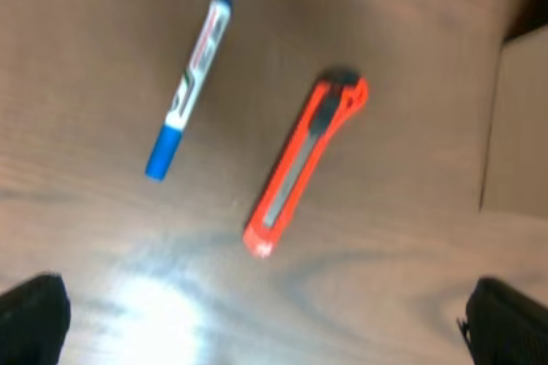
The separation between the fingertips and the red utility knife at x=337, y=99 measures 235 mm.
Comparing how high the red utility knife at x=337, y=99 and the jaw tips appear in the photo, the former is higher.
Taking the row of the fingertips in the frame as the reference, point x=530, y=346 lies below it.
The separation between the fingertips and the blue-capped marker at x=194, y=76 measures 228 mm.
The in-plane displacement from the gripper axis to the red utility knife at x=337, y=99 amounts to 54 mm to the right and 35 mm down.
